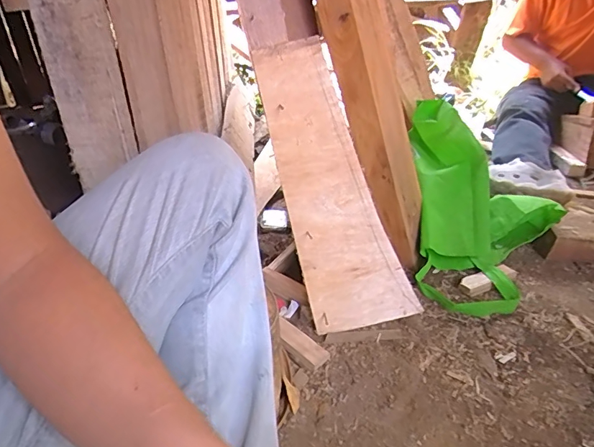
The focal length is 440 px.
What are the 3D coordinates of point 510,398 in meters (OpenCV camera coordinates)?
(0.320, 0.262, 0.656)

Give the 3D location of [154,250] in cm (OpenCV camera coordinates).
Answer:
(-11.3, 2.2, 34.7)

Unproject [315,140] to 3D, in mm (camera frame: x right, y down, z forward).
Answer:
(28, -126, 660)

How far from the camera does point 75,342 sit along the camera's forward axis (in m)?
0.249

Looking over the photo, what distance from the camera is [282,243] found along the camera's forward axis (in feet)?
3.415

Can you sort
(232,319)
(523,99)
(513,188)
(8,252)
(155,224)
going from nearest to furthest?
(8,252), (155,224), (232,319), (513,188), (523,99)

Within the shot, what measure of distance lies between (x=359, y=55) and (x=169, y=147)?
469 mm

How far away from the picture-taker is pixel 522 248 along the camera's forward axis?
100.0 centimetres

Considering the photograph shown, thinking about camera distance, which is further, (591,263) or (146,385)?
(591,263)

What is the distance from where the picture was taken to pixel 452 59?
2243 millimetres

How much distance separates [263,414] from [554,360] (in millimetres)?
544

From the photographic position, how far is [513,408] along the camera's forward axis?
25.20 inches

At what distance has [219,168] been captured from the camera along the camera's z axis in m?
0.399

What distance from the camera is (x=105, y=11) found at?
64.7cm

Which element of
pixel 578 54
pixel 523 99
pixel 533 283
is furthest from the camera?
pixel 578 54

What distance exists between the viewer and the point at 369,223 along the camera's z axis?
706mm

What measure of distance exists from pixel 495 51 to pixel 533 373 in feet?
7.647

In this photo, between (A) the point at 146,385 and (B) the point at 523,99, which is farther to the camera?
(B) the point at 523,99

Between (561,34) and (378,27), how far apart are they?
4.805 ft

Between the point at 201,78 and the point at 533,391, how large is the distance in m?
1.045

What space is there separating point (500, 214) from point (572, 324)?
1.053 ft

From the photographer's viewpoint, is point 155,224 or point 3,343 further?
point 155,224

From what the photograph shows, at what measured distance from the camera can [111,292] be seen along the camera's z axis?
0.281 m
